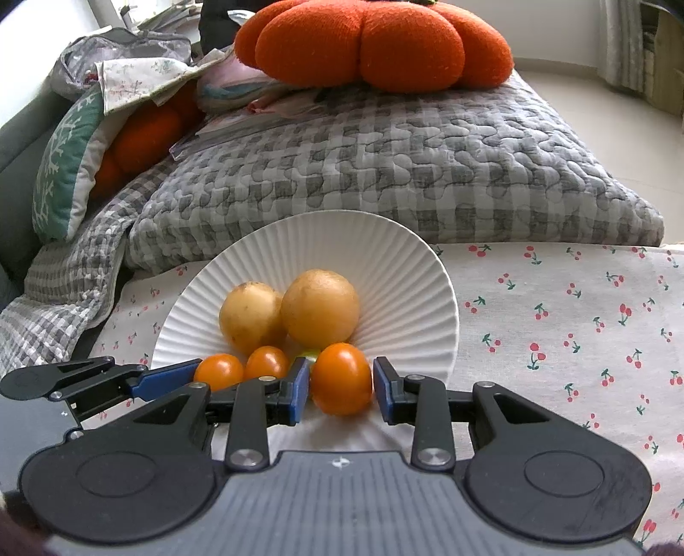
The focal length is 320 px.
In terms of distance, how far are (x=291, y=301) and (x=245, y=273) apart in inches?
3.00

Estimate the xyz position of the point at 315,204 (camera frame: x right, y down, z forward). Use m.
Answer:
(-0.020, -0.072, 0.262)

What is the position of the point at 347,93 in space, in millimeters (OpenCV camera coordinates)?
(10, -252, 350)

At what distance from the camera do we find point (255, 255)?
254 millimetres

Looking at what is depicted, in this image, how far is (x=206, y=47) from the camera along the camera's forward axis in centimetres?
70.4

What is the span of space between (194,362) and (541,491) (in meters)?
0.197

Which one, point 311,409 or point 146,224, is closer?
point 311,409

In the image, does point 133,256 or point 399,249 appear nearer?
point 399,249

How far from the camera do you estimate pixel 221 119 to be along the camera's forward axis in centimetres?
41.9

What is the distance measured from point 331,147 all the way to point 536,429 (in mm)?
270

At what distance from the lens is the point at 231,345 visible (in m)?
0.207

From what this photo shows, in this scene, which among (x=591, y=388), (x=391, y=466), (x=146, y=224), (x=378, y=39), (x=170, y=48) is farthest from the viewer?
(x=170, y=48)

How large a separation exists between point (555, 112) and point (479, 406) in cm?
35.0

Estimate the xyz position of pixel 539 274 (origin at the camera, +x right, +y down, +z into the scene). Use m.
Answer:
(0.146, -0.011, 0.199)

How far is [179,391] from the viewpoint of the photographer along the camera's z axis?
0.273ft

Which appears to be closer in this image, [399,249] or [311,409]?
[311,409]

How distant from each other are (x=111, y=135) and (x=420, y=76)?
0.486 m

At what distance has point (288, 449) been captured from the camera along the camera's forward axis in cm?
15.6

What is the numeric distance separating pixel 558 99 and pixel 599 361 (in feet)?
5.516

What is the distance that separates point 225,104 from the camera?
434 mm

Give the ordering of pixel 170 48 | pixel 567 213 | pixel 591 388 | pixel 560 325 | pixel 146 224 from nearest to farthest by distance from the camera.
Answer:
pixel 591 388, pixel 560 325, pixel 567 213, pixel 146 224, pixel 170 48

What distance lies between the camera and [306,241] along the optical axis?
0.247 meters

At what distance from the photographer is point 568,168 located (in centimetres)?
19.4
